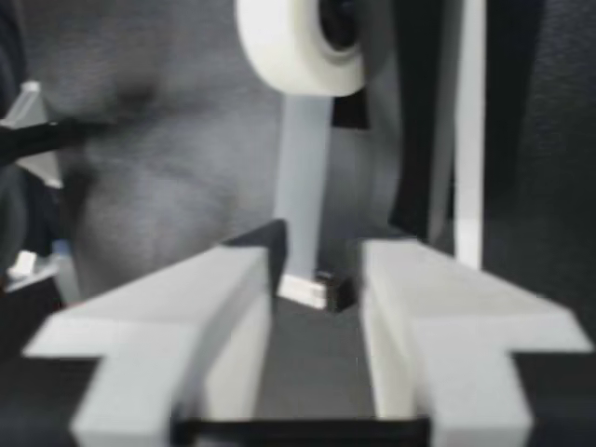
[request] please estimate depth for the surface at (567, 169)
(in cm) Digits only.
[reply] 19.0
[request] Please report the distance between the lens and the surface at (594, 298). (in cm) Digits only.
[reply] 19.7
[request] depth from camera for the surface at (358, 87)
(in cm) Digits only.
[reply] 18.3
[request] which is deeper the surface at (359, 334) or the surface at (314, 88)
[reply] surface at (359, 334)
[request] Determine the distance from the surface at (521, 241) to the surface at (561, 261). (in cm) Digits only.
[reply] 1.4
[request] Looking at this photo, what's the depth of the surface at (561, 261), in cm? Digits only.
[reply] 20.1
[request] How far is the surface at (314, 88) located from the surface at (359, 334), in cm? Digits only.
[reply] 13.3
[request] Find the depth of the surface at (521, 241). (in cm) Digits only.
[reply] 20.8
